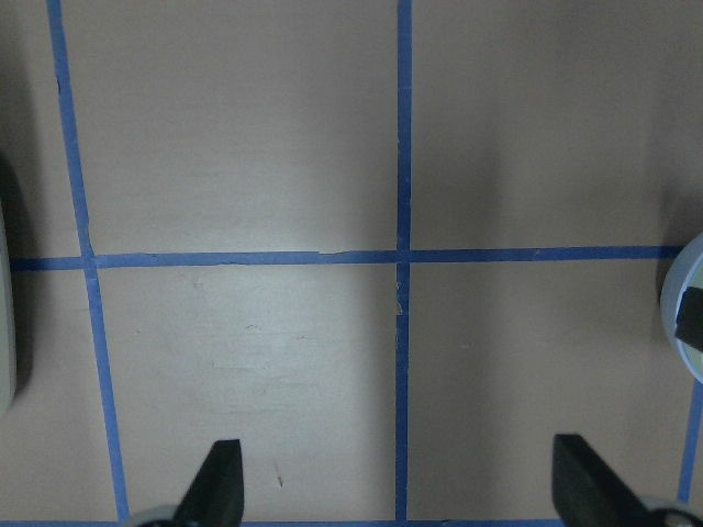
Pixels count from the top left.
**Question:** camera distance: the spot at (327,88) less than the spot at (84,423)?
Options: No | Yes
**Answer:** Yes

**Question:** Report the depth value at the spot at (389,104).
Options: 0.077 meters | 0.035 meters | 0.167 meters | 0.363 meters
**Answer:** 0.363 meters

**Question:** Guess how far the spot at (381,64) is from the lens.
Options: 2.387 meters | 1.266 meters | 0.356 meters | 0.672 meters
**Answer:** 0.356 meters

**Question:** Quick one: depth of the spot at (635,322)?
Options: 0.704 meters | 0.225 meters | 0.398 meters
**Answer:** 0.398 meters

